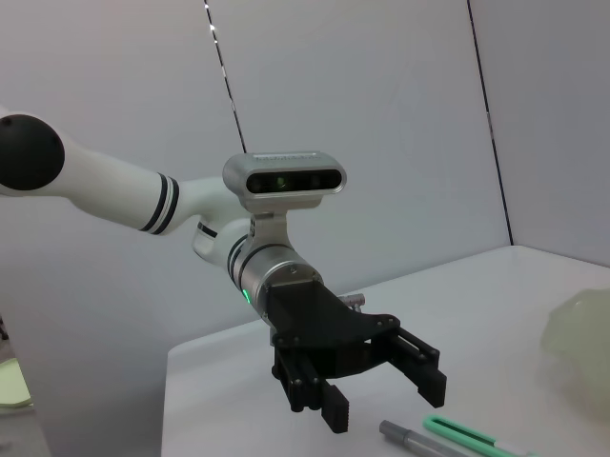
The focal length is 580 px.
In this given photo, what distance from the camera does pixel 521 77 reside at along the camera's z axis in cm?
84.7

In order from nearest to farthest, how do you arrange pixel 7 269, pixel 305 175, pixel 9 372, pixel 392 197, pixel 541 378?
pixel 305 175, pixel 541 378, pixel 7 269, pixel 392 197, pixel 9 372

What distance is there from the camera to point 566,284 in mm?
750

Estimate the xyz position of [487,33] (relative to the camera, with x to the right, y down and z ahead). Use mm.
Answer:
(273, -304, 902)

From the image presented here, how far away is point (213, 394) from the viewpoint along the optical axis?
0.667 meters

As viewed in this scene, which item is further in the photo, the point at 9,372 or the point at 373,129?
the point at 9,372

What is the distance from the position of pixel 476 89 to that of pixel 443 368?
1.716 feet

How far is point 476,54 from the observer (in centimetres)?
93.3

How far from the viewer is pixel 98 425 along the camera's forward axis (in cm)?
87.6

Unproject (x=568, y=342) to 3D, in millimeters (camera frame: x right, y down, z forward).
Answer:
(222, 97, 502)

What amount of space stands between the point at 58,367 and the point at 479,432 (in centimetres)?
64.2

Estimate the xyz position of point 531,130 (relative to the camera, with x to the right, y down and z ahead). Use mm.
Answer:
(324, -146, 857)

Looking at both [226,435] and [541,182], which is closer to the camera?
[226,435]

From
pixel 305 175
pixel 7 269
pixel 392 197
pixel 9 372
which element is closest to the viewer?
pixel 305 175

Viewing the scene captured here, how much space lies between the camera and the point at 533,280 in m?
0.791

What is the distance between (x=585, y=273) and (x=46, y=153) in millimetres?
657

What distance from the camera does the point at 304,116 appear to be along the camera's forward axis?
89.5 centimetres

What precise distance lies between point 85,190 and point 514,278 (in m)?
0.580

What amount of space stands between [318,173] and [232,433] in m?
0.285

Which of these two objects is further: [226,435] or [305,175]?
[226,435]

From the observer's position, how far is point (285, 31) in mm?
871

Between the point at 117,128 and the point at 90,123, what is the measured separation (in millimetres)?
37

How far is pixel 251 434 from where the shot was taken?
0.556m
